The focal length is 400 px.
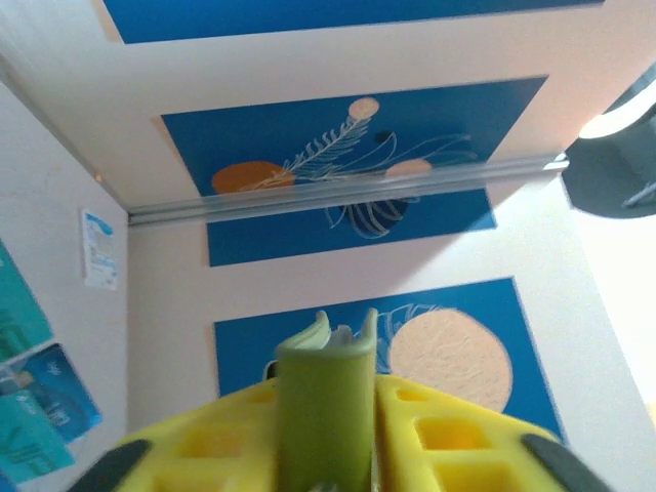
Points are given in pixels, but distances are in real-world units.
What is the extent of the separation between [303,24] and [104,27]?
22.4 cm

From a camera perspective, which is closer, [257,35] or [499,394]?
[257,35]

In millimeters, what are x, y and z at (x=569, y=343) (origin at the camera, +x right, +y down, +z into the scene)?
(477, 195, 792)

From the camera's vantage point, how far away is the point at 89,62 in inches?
18.74

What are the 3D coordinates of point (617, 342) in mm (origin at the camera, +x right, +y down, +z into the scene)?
(578, 195, 797)

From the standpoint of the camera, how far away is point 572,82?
0.69 metres

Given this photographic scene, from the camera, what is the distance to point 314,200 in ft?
2.83

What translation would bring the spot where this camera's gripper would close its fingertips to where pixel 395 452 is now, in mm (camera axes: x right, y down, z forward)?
(8, -4, -34)

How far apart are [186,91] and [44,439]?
17.26 inches

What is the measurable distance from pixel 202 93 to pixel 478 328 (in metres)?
0.65

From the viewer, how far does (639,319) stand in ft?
6.41

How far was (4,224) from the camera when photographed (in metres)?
0.40

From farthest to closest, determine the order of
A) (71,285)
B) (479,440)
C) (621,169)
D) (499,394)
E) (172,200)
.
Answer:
(621,169)
(172,200)
(499,394)
(71,285)
(479,440)

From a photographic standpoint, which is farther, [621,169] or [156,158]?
[621,169]

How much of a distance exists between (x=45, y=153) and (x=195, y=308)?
0.37 m

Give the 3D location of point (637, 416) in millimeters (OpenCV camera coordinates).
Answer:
(579, 322, 749)

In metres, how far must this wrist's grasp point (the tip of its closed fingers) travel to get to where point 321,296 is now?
0.71

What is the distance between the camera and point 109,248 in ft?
2.06

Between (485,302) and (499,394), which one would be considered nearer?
(499,394)

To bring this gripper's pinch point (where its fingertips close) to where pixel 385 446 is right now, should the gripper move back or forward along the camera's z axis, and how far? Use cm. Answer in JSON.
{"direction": "back", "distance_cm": 2.6}

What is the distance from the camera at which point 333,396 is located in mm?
61

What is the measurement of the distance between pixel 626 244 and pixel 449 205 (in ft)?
5.90

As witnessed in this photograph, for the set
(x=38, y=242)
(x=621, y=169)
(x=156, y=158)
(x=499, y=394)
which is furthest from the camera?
(x=621, y=169)

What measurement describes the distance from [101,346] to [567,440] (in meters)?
0.80

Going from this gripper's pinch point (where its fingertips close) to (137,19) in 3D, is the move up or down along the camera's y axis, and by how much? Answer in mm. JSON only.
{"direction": "up", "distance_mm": 283}

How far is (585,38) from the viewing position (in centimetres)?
59.5

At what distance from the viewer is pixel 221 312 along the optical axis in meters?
0.77
